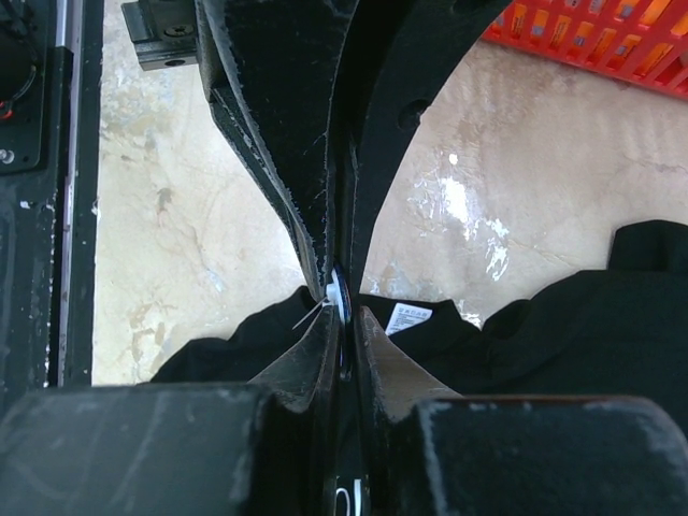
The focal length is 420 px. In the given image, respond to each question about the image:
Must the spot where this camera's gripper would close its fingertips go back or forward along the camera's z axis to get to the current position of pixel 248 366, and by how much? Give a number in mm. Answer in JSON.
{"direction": "forward", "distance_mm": 169}

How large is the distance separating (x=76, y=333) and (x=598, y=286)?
41.8cm

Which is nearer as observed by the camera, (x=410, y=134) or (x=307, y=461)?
(x=307, y=461)

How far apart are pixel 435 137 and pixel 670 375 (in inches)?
8.89

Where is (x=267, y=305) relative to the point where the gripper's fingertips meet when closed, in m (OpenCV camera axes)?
(-0.067, 0.015, 0.190)

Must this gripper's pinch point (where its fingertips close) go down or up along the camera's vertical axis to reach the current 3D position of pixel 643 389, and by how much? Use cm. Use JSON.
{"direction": "down", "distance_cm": 5.8}

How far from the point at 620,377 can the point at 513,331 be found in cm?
6.9

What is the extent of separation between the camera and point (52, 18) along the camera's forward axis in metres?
0.42

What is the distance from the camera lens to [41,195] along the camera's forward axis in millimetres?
397

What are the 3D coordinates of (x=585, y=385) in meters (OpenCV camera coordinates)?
(0.143, 0.074, 0.257)

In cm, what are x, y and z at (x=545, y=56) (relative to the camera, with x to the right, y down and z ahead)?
(14.6, -15.7, 31.6)

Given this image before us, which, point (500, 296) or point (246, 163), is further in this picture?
point (500, 296)

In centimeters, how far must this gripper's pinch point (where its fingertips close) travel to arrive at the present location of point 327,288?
1.4

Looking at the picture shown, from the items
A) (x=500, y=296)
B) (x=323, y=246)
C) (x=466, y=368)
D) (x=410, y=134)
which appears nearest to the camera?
(x=410, y=134)

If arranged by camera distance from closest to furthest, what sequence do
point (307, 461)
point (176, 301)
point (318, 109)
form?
point (307, 461), point (318, 109), point (176, 301)

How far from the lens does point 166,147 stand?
38.3 centimetres

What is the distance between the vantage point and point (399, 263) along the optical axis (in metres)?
0.32

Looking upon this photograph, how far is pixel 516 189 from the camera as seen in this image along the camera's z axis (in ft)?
1.04

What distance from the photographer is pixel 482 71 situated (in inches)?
13.20

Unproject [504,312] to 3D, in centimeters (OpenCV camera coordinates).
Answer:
(10.7, 3.4, 29.7)

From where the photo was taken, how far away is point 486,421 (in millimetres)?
32

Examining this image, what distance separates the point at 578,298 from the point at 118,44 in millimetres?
468

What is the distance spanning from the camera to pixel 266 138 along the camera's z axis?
89 mm

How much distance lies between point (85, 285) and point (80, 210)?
73 mm

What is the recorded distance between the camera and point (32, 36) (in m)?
0.42

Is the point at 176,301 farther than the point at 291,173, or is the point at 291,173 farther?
the point at 176,301

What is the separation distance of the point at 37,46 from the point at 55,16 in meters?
0.04
